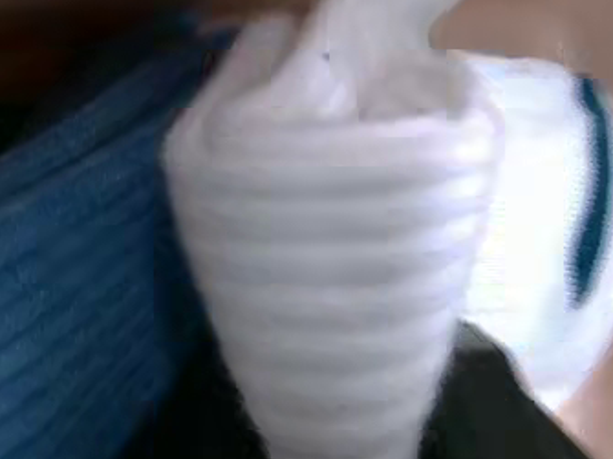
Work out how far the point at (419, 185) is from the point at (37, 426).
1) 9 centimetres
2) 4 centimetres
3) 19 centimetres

2)

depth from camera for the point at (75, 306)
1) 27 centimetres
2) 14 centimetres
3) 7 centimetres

3)

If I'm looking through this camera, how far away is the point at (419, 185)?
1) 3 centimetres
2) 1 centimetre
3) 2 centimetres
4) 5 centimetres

4)

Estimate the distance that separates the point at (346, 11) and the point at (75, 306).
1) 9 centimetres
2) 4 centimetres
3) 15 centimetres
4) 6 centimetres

2)

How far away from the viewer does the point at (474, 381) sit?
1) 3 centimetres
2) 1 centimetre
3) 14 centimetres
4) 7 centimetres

4)

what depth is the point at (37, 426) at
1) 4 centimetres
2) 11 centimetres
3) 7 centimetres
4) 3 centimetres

3)

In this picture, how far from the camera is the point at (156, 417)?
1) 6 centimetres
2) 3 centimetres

1)

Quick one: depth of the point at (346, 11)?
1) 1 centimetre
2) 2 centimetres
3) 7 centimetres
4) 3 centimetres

3)

